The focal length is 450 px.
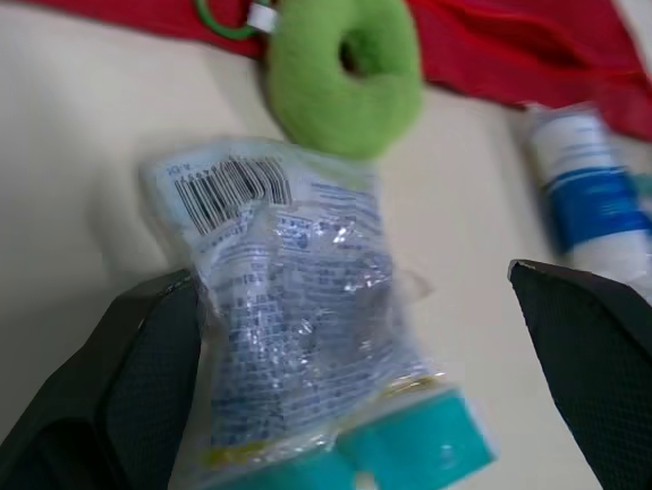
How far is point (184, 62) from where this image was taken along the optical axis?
127 mm

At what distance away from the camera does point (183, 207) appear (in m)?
0.10

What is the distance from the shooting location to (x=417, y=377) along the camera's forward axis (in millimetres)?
130

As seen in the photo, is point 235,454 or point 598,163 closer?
point 235,454

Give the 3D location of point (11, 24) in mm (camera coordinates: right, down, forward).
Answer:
(-75, -52, 103)

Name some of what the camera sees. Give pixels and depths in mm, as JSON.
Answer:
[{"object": "packet", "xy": [296, 336], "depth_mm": 102}]

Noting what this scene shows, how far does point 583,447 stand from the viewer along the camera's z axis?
78mm

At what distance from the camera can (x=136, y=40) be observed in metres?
0.12

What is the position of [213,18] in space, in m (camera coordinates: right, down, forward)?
(-0.034, -0.068, 0.130)

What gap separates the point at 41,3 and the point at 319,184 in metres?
0.08

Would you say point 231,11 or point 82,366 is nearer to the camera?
point 82,366

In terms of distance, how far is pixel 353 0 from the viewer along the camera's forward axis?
0.14 meters

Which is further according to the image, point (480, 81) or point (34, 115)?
point (480, 81)

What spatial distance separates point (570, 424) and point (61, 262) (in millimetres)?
108

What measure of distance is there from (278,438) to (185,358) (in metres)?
0.03

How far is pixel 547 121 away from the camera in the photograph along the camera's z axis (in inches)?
8.73

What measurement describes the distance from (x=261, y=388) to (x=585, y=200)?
0.18m

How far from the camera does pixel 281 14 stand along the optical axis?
13.1 centimetres
